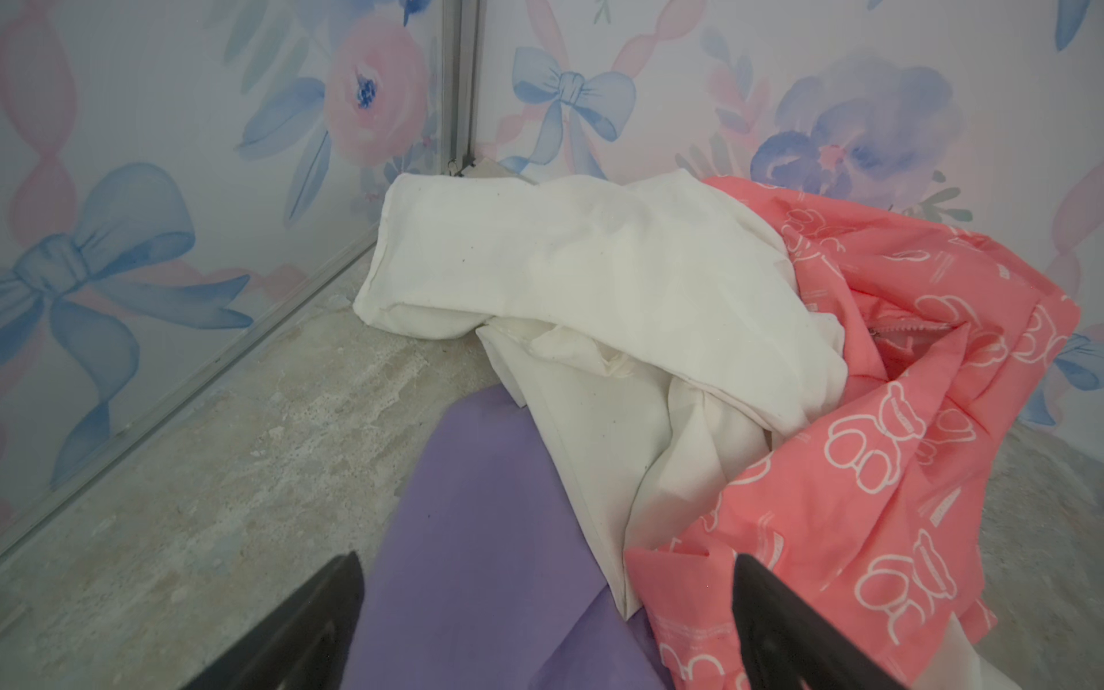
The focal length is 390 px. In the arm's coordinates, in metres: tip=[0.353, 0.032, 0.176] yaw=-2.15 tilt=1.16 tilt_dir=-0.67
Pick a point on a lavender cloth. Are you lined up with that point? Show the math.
Lavender cloth: pixel (478, 538)
Where the gripper would land, going straight down: (486, 633)
Error right in the picture ≈ -0.008 m
Error up in the picture ≈ 0.040 m
Picture right, in the arm's axes = (cos(yaw), sin(yaw)) = (cos(-2.15), sin(-2.15)) = (-0.547, -0.837)
Picture up, in the arm's axes = (-sin(yaw), cos(yaw)) = (0.837, -0.547)
Move = error right · picture right + error up · picture up = -0.008 · (-0.547, -0.837) + 0.040 · (0.837, -0.547) = (0.038, -0.015) m
Target = tip + move = (0.353, 0.032) + (0.038, -0.015) = (0.391, 0.017) m
Distance to move = √(0.038² + (-0.015)²) = 0.041 m
Lined up (within 0.02 m)? 0.041 ≥ 0.02, so no
